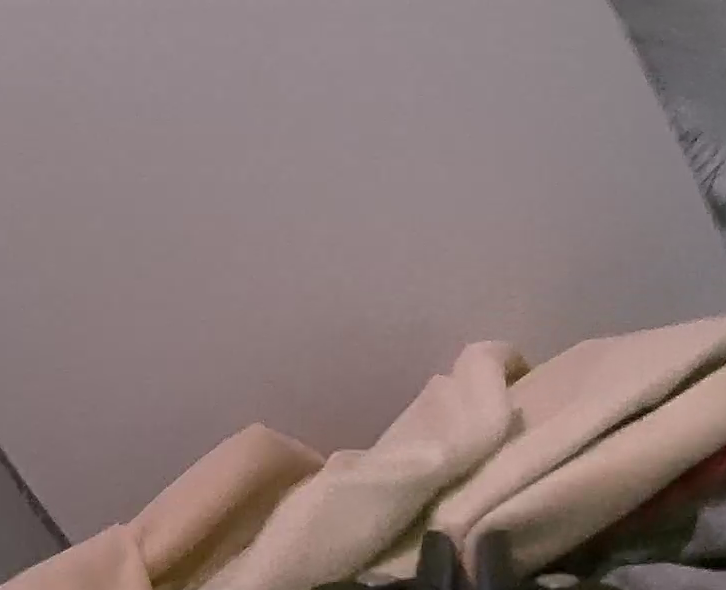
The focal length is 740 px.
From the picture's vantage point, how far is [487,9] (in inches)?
17.74

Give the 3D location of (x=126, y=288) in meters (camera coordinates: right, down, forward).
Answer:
(-0.138, -0.005, 0.419)

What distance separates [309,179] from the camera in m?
0.44

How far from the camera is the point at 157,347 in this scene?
42.2 centimetres

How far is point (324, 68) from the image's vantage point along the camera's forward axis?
17.03 inches

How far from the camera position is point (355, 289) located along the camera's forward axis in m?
0.44

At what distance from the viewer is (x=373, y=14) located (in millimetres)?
435

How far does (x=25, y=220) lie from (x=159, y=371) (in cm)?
11.9

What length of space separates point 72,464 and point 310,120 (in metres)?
0.24

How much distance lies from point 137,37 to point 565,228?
0.29 m

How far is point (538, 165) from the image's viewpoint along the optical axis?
46.8 cm

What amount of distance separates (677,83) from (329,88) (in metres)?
0.21

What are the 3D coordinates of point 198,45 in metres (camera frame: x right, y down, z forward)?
(-0.099, -0.146, 0.413)

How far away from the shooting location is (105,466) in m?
0.41

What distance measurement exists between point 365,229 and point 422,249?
0.122ft

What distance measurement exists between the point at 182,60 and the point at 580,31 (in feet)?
0.85

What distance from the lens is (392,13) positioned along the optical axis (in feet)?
1.43

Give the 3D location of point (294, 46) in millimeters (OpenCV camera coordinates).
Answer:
(-43, -147, 427)
